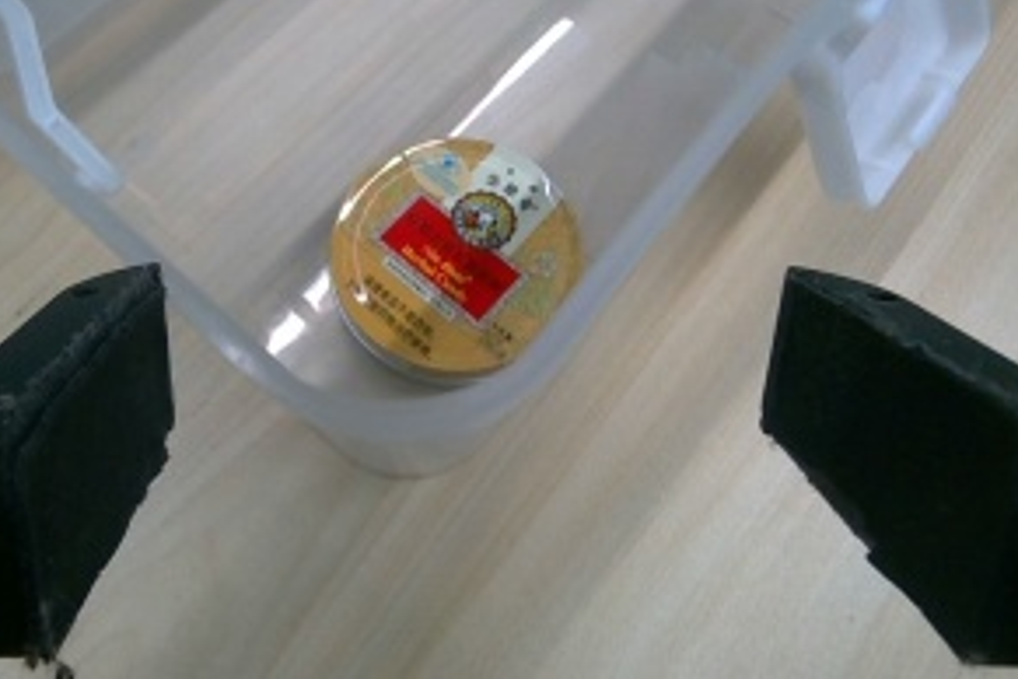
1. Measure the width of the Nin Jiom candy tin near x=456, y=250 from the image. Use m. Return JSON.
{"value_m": 0.071}
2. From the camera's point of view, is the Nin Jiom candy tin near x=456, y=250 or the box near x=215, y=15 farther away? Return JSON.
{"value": "box"}
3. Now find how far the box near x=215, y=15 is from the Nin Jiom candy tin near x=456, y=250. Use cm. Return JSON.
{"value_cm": 13.7}
